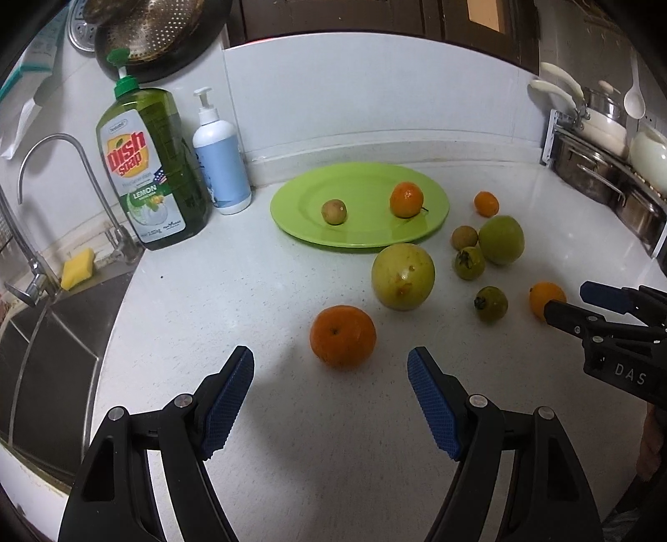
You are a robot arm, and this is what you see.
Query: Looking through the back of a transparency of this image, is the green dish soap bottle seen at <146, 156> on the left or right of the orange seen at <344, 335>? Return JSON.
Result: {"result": "right"}
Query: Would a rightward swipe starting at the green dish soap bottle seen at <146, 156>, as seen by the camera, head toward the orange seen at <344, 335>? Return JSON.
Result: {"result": "yes"}
